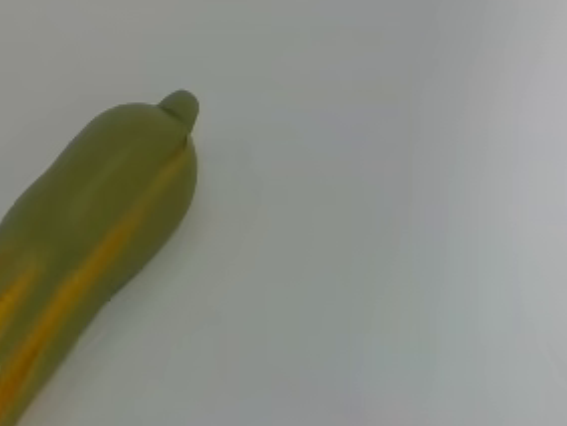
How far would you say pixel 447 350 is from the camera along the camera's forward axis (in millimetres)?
428

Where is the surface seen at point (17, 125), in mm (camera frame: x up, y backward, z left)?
(37, -520, 112)

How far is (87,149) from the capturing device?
44.6cm

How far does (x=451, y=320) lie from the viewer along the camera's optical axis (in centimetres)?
43.7

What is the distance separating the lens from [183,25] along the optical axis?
555mm

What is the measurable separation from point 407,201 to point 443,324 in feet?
0.20

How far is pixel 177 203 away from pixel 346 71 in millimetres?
116

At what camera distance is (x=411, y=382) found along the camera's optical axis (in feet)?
1.38

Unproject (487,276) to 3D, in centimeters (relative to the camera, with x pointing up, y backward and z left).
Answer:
(-2.3, -44.9, -7.5)

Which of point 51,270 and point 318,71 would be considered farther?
point 318,71

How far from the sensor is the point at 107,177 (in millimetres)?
430

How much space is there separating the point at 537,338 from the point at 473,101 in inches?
4.80

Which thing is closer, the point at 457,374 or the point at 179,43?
the point at 457,374

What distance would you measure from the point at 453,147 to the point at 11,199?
7.02 inches

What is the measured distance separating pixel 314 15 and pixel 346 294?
0.16 meters

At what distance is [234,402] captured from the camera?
41.9cm

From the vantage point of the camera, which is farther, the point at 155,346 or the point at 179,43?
the point at 179,43

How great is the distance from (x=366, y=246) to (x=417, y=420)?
8.0 cm

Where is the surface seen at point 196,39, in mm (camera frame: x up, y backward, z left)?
(77, -548, 39)

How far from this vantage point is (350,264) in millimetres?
457

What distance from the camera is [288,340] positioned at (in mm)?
435
